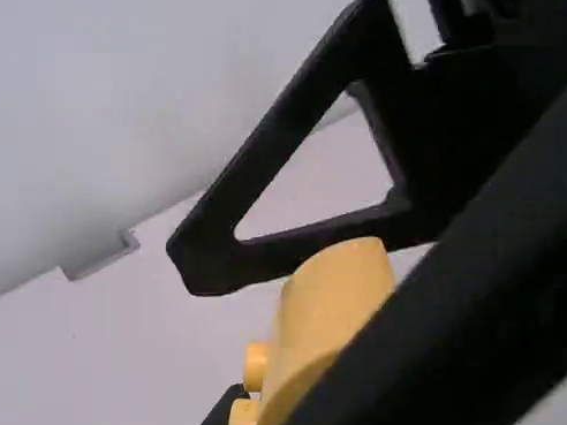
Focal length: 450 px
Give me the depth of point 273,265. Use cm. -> 10.9 centimetres.
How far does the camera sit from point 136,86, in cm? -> 40.9 centimetres.
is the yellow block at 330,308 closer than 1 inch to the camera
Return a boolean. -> False
